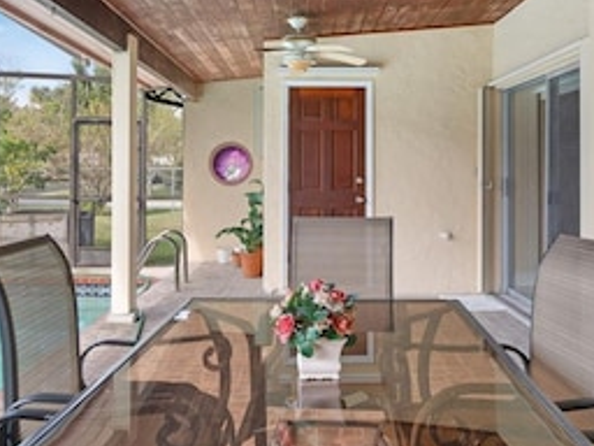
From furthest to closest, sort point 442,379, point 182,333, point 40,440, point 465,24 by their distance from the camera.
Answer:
point 465,24 > point 182,333 > point 442,379 > point 40,440

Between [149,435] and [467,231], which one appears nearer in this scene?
[149,435]

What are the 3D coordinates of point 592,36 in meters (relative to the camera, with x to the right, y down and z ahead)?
(1.54, -0.98, 3.33)

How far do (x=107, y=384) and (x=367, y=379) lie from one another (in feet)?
2.36

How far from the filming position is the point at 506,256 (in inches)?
243

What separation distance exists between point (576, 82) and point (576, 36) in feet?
2.18

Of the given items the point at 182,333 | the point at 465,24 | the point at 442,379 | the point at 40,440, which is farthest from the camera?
the point at 465,24

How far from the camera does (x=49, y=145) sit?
870 centimetres

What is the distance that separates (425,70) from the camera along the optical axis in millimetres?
6300

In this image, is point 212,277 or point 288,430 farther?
point 212,277

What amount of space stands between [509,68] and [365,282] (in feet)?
10.9

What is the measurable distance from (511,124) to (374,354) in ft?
14.5

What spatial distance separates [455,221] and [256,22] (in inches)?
105

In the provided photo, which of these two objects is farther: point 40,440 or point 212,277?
point 212,277

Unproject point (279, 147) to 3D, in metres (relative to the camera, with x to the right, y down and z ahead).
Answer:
(-0.17, -0.77, 6.63)

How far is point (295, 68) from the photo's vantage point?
17.7 feet

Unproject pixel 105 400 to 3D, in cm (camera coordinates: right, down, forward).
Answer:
(-48, 43, 177)

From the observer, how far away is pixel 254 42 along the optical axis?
21.2 ft

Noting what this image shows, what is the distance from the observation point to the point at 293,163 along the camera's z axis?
6642mm

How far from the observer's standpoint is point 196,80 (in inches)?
356

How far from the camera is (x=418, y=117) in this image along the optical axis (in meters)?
6.35

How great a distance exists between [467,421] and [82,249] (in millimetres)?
7776

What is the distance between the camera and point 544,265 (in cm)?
233
